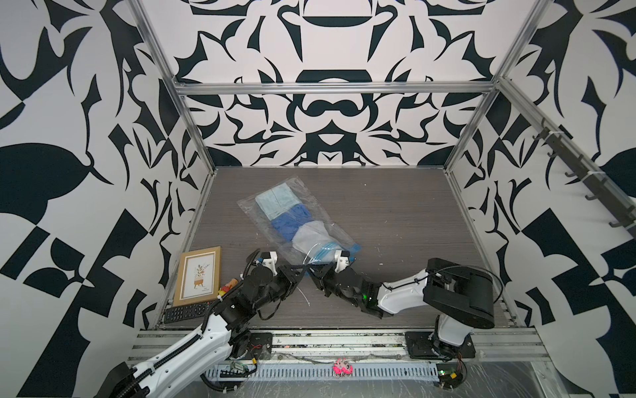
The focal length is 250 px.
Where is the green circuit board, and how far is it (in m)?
(450, 376), 0.713 m
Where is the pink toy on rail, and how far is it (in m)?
(340, 366), 0.712 m
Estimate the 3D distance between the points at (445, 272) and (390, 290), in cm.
15.2
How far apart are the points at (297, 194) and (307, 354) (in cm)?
59.9
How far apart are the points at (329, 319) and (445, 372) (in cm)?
36.1
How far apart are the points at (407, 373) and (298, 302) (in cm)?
37.7
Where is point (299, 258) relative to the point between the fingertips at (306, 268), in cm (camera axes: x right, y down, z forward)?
-2.3, -2.8, 0.7
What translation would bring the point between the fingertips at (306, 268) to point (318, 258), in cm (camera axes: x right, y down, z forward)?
4.0, -3.0, 0.9
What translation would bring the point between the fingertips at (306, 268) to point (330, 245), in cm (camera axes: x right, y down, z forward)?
7.7, -7.5, -0.1
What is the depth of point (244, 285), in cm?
61.3
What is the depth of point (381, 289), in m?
0.655
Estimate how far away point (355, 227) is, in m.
1.016
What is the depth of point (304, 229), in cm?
92.3
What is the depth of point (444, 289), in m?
0.516
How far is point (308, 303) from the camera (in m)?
0.837
